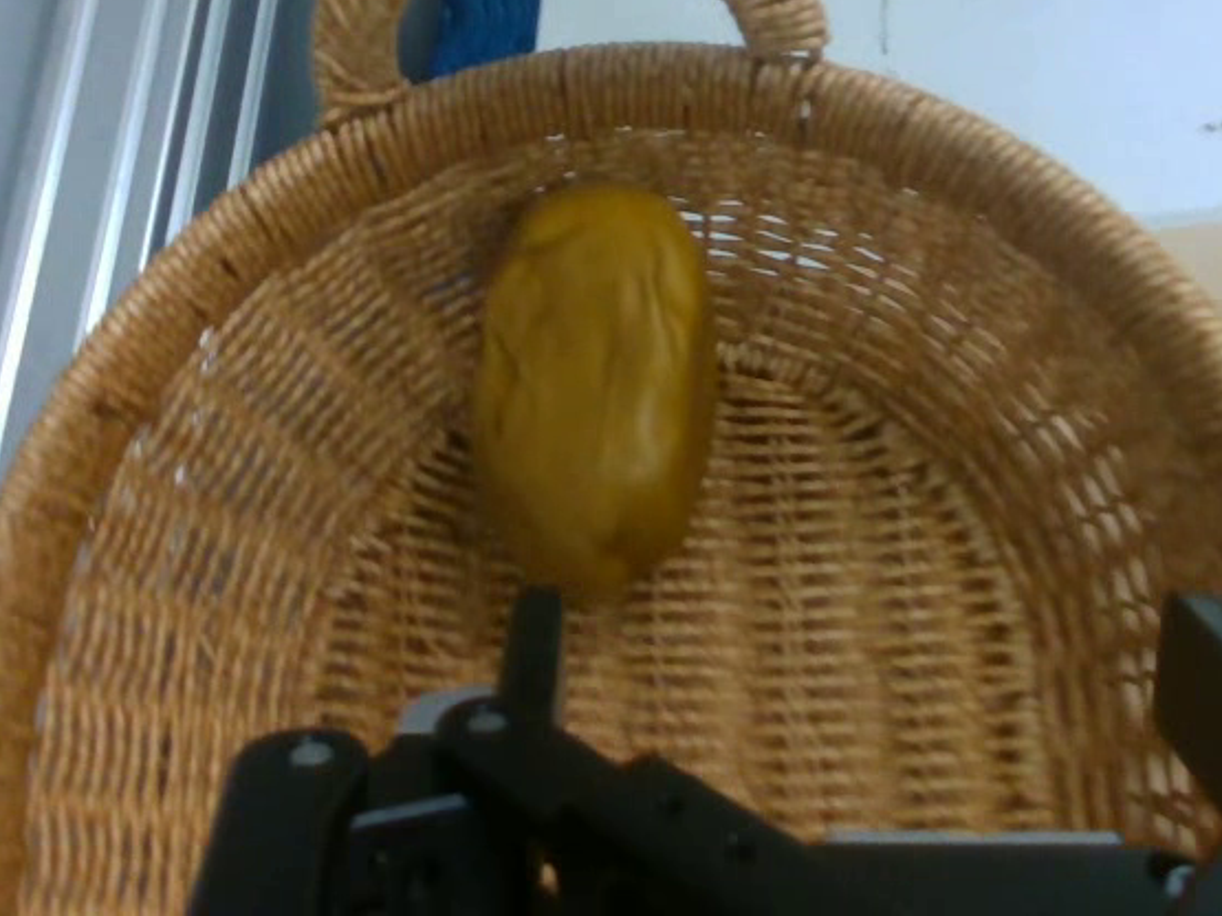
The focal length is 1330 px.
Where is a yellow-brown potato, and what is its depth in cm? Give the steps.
Pixel: (595, 382)
Edges: (575, 595), (615, 185)
Size in the image = sqrt((615 - 575)^2 + (595 - 185)^2) = 412 px
True size: about 8.9 cm
Depth = focal length * true size / size in the image = 1330 * 8.9 / 412 = 28.7 cm
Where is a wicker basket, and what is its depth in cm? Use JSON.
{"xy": [996, 432], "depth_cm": 30.0}
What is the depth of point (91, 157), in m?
0.458
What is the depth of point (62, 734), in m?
0.282
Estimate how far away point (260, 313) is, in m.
0.300
